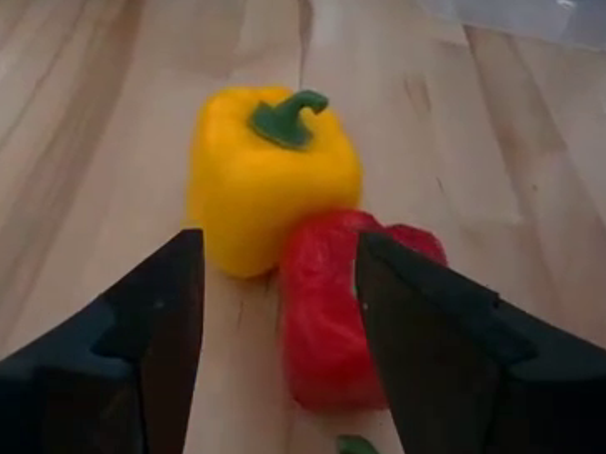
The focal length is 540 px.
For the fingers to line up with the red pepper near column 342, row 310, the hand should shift 1 inch to the right.
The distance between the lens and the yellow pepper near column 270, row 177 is 8 inches.
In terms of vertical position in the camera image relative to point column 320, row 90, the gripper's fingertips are further down.
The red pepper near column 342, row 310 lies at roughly 7 inches from the camera.
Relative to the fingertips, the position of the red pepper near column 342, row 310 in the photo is lower.
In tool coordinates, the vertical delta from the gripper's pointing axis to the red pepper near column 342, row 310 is 2 inches down.
